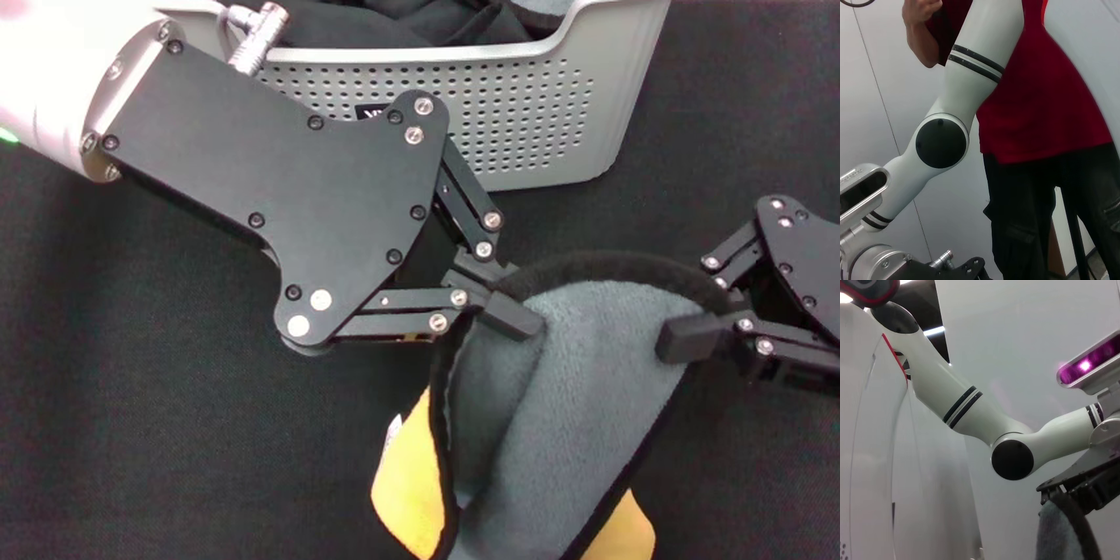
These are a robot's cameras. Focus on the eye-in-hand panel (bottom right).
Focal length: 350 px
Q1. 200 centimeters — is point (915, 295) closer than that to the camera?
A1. No.

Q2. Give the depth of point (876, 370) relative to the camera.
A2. About 37.1 centimeters.

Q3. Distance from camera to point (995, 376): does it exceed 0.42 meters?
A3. Yes.

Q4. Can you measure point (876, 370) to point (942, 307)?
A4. About 50.1 centimeters.

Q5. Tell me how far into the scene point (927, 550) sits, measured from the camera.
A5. About 185.1 centimeters.

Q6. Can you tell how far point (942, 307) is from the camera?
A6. About 82.6 centimeters.

